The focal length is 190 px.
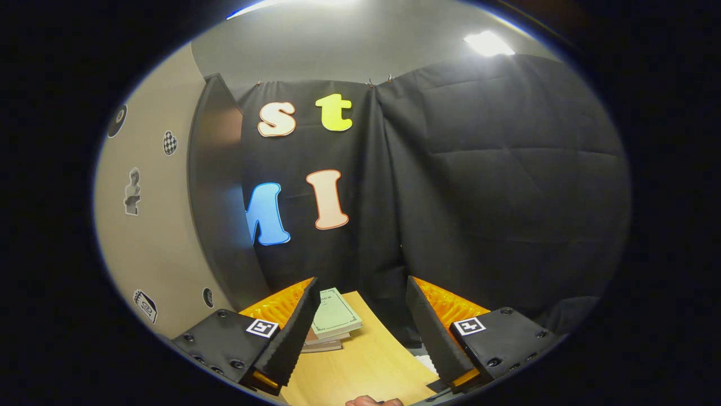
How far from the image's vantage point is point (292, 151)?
2.514ft

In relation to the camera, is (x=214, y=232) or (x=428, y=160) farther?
(x=428, y=160)

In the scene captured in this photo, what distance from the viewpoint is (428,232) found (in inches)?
27.36

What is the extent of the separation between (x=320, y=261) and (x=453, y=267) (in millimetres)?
621

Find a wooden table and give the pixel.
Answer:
[360,366]

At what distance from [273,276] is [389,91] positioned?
4.071 feet

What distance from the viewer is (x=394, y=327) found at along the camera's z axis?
34.54 inches

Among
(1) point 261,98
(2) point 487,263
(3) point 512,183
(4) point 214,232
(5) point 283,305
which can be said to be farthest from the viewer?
(1) point 261,98

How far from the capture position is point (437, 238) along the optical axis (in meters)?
0.666

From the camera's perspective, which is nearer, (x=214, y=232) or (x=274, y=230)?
(x=214, y=232)

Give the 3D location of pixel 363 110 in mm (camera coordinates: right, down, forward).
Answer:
(12, -613, 871)

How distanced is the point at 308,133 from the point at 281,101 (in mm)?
267

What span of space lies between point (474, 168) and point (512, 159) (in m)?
0.153

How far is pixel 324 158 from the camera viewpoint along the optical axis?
2.747 feet

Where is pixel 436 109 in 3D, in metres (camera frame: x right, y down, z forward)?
(0.312, -0.462, 0.603)

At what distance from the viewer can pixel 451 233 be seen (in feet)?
2.035

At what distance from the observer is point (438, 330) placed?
67 mm

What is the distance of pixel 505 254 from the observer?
0.456 meters
